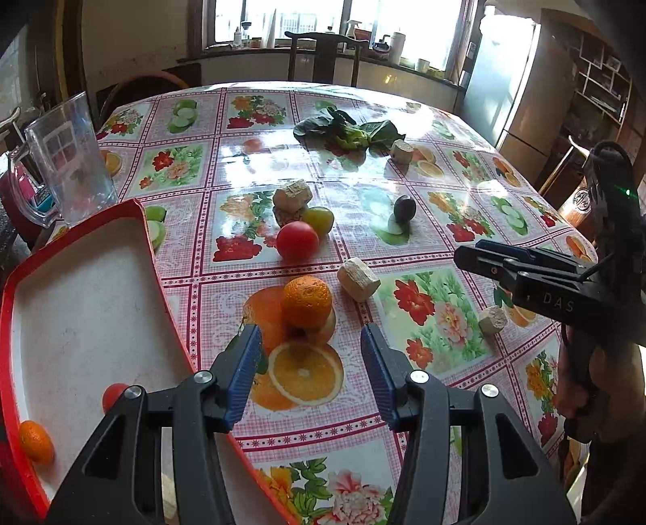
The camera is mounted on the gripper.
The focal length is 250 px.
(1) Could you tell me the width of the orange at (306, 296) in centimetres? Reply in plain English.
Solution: Just about 3.1 centimetres.
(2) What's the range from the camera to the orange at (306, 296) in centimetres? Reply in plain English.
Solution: The camera is 15.1 centimetres from the orange at (306, 296).
